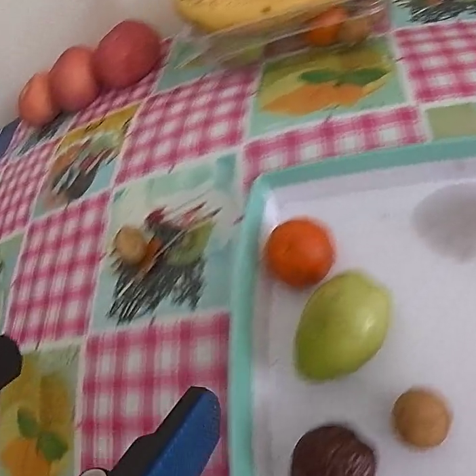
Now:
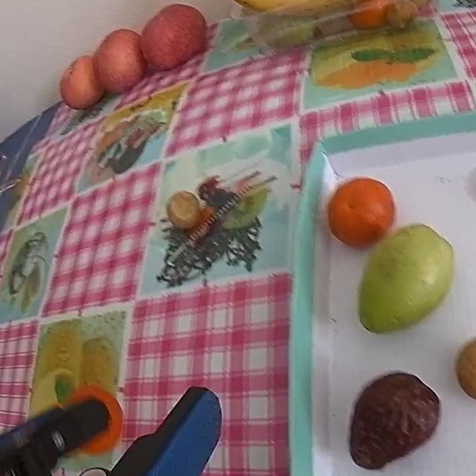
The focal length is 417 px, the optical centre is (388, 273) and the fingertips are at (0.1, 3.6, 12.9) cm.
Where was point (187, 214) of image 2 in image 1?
[134, 249]
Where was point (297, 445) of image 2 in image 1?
out of view
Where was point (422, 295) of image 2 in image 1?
[357, 346]
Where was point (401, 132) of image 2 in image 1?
[342, 166]
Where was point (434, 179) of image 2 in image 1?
[378, 214]
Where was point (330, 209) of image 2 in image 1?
[269, 251]
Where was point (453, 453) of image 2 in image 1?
out of view
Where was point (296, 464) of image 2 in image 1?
out of view
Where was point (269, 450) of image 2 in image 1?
out of view
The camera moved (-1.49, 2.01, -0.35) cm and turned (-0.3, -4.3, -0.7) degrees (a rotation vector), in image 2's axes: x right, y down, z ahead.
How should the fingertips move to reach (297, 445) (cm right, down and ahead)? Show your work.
Match in image 1: out of view, so can't triangulate
Estimated depth ≈ 16.0 cm
Right of the camera ≈ -3.8 cm
Down from the camera ≈ 7.2 cm
Offset = (right, down, depth) - fingertips = (-3.8, 7.2, 16.0) - (0.1, 3.6, 12.9) = (-3.9, 3.6, 3.1) cm
Is that point where the fingertips would close? no
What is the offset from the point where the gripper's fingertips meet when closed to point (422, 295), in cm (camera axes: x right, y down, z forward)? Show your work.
Match in image 1: (357, 346)
Lens distortion: small
Corrected for the turn = (357, 346) rotated by (0.3, 4.3, 0.7) degrees = (387, 343)
Disparity in y = 343 - 295 = 48 px
Pixels from centre = 343 - 273 = 70 px
Depth = (focal length × move down - pixels from centre × move ahead) / disparity = (417 × 2.01 - 70 × (-0.35)) / 48 = (838.17 - (-24.5)) / 48 = 862.67 / 48 = 18.0 cm
Right of the camera = (x - centre x) × depth / focal length = (422 - 388) × 18.0 / 417 = 1.5 cm
Down from the camera = (y - centre y) × depth / focal length = (295 - 273) × 18.0 / 417 = 0.9 cm
Offset = (right, down, depth) - fingertips = (1.5, 0.9, 18.0) - (0.1, 3.6, 12.9) = (1.4, -2.7, 5.1) cm
Is that point where the fingertips would close? no
